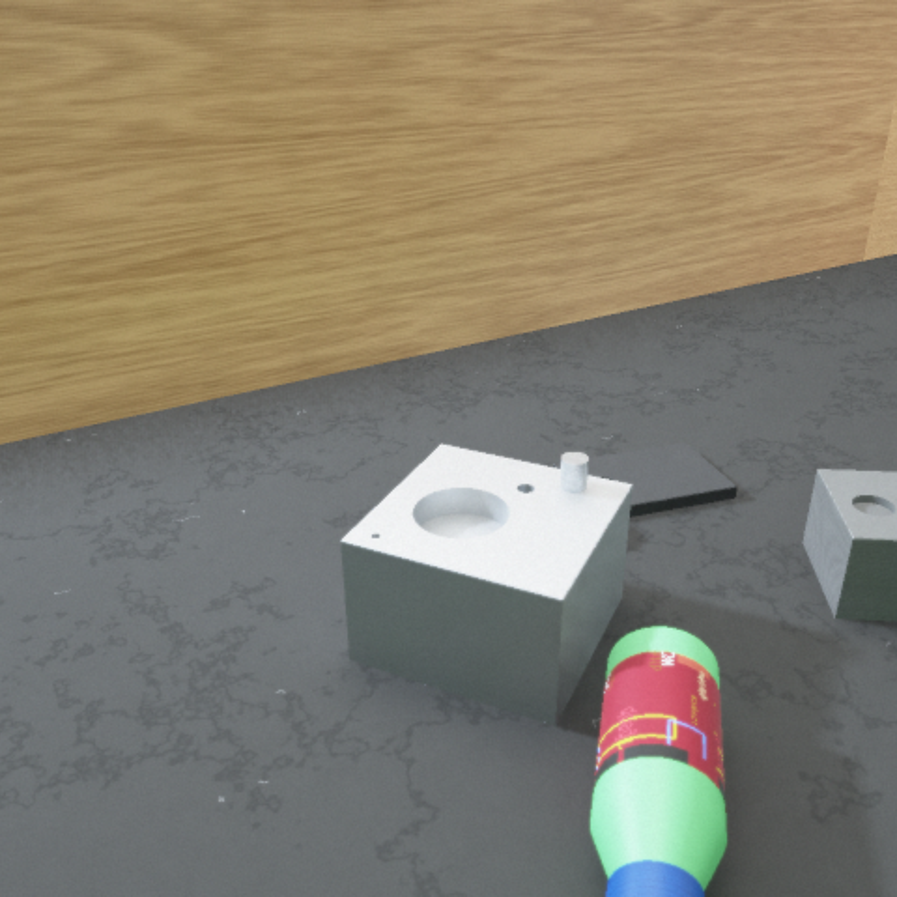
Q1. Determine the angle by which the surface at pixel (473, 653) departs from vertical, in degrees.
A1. 0

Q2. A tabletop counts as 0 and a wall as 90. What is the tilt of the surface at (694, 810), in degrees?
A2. 36

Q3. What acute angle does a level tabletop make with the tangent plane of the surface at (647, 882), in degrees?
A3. 14

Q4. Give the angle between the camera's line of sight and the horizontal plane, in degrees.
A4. 28

